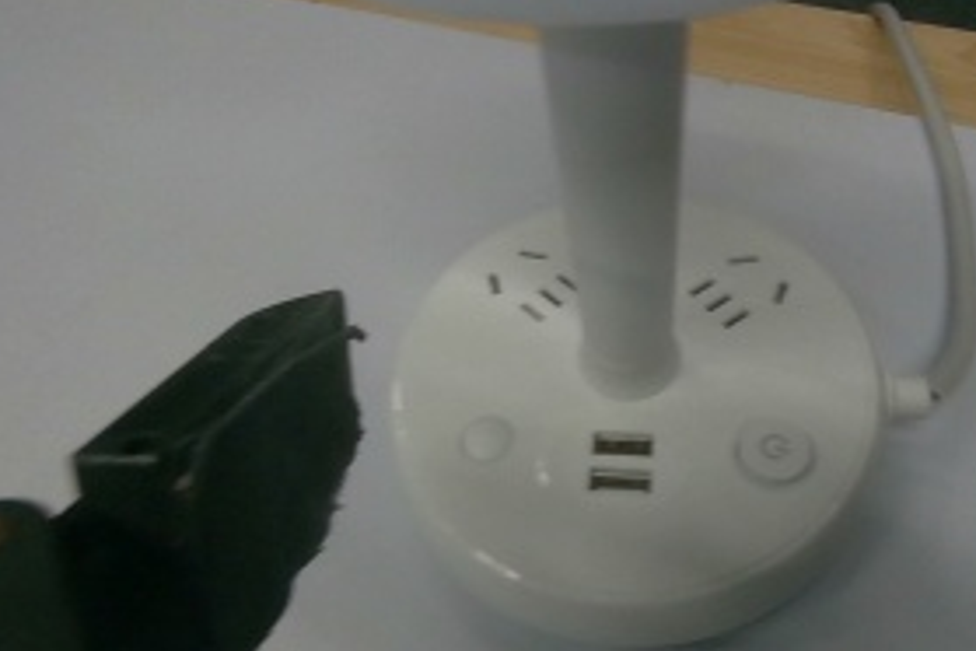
Prompt: I'd like to know the width of the button @ 778,449.
Response: 0.6 inches

Prompt: How far away does the button @ 778,449 sit from the point where this was shot?
Response: It's roughly 6.4 inches from the lens.

